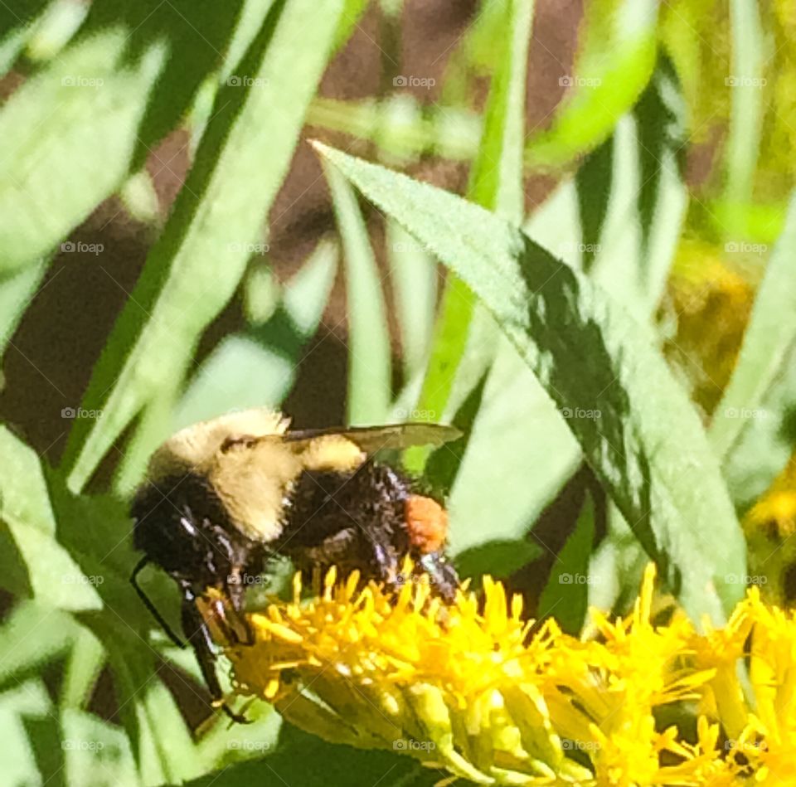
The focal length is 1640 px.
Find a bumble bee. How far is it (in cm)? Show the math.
Pixel: (280, 512)
Edges: (133, 540), (434, 500)
Size in pixels = sqrt((434 - 133)^2 + (540 - 500)^2) = 304 px
True size ≈ 1.4 cm
Depth = focal length * true size / size in pixels = 1640 * 1.4 / 304 = 7.6 cm
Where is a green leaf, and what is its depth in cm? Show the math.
Pixel: (589, 383)
Edges: (317, 144), (741, 572)
Size in pixels = sqrt((741 - 317)^2 + (572 - 144)^2) = 602 px
True size ≈ 2.9 cm
Depth = focal length * true size / size in pixels = 1640 * 2.9 / 602 = 7.9 cm
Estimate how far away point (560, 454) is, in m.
0.092
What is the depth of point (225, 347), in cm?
9.1
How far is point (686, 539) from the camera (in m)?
0.081
